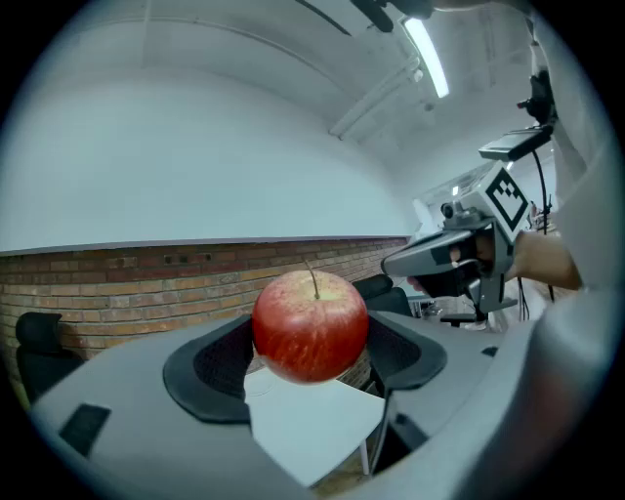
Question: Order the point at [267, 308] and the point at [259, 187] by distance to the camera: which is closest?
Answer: point at [267, 308]

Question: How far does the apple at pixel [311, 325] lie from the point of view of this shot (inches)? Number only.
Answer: 2.5

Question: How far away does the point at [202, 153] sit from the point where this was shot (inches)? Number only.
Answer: 21.8

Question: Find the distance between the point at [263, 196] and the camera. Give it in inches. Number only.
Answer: 28.7

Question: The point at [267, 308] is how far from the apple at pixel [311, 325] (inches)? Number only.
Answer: 0.9

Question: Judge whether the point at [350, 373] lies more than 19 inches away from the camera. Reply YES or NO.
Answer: YES

